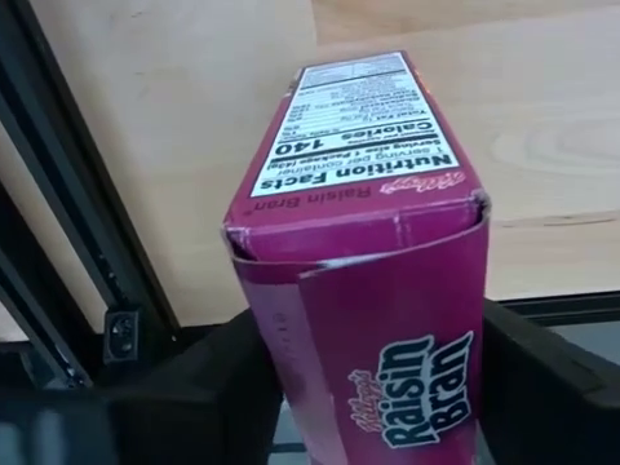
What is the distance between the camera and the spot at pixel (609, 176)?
0.192 metres
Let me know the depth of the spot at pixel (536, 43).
0.163 metres
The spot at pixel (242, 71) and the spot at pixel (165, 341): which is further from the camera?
the spot at pixel (165, 341)
